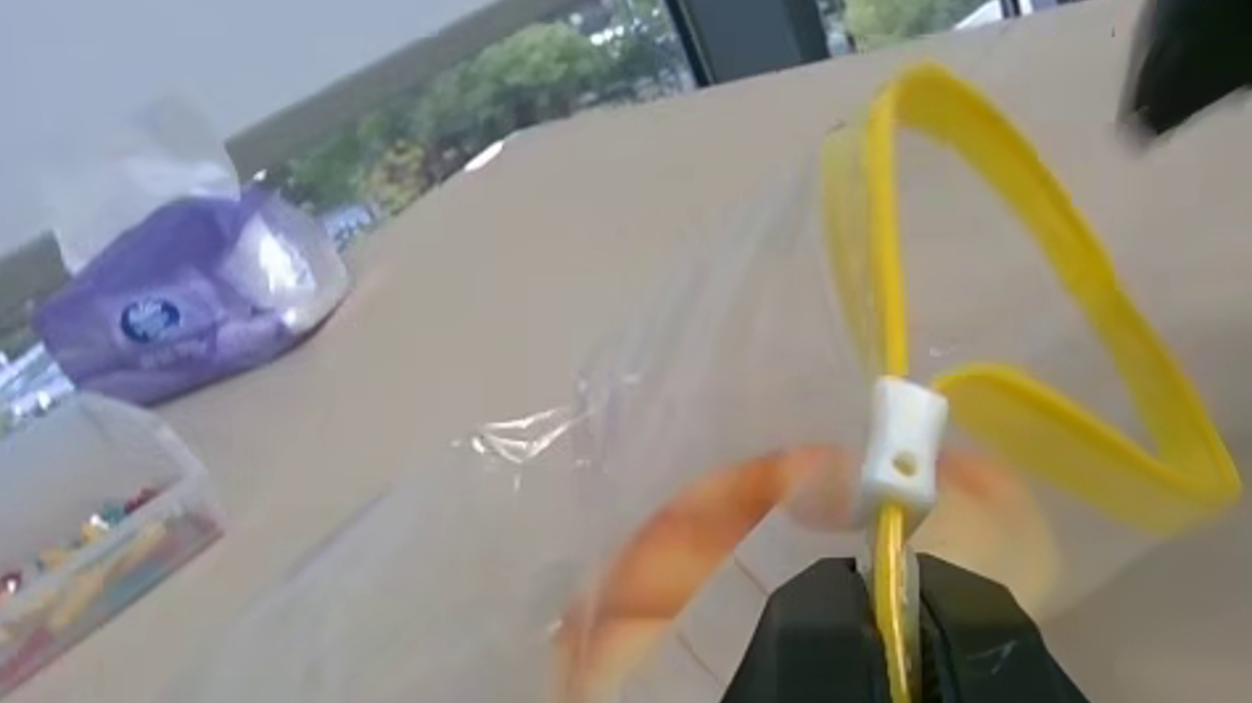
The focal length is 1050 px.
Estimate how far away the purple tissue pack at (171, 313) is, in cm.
50.3
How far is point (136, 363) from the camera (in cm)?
49.5
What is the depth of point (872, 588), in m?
0.088
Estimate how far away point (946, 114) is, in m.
0.129
